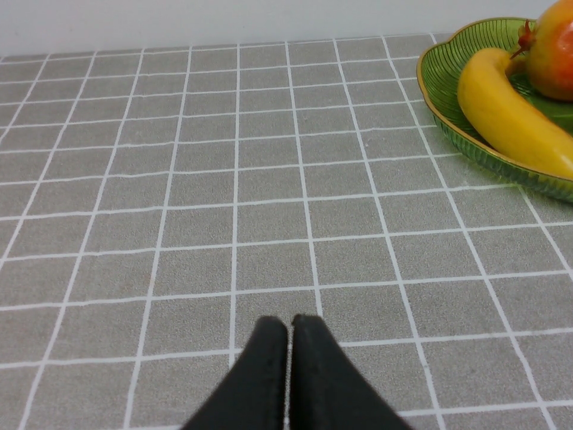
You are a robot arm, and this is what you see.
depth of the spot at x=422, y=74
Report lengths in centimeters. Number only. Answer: 43.9
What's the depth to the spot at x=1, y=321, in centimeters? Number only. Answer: 30.1
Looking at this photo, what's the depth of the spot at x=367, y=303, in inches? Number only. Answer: 12.0
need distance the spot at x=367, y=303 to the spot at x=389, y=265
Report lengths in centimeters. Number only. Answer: 3.3
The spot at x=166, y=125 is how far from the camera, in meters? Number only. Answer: 0.449
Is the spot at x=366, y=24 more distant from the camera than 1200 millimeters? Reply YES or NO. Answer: NO
